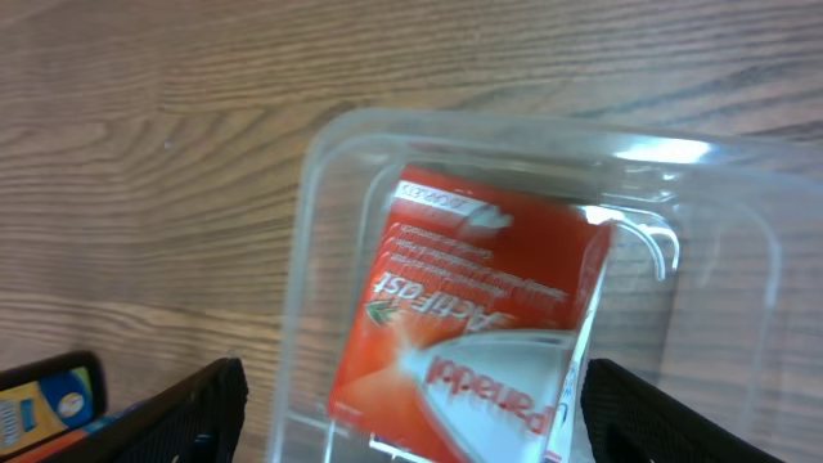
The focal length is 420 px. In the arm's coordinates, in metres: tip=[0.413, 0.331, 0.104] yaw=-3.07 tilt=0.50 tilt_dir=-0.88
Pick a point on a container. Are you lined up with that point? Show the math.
Container: at (710, 320)
Where the gripper would land: (480, 296)
Gap right in the picture ≈ 0.096 m
Gap up in the picture ≈ -0.004 m
Picture right, in the arm's axes = (cos(yaw), sin(yaw)) = (cos(-3.07), sin(-3.07)) = (-0.997, -0.072)
Picture up, in the arm's axes = (-sin(yaw), cos(yaw)) = (0.072, -0.997)
Move = gap right × picture right + gap up × picture up = 0.096 × (-0.997, -0.072) + (-0.004) × (0.072, -0.997) = (-0.096, -0.003) m
Goal = tip + move = (0.413, 0.331) + (-0.096, -0.003) = (0.317, 0.328) m
Length of the move = √((-0.096)² + (-0.003)²) = 0.096 m
Lined up (within 0.02 m)? 0.096 ≥ 0.02, so no
